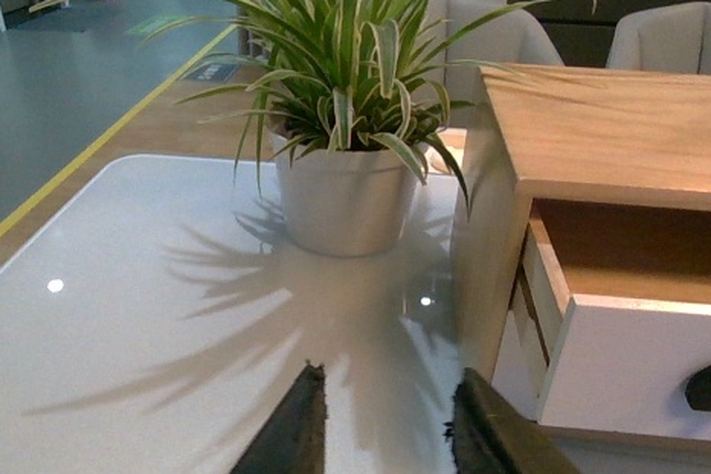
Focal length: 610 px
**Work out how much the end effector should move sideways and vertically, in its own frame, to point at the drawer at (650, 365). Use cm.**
The gripper should go 14 centimetres right and 11 centimetres down.

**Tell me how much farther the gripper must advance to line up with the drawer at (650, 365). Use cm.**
14 centimetres or so.

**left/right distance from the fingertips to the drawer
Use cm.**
14 centimetres right.

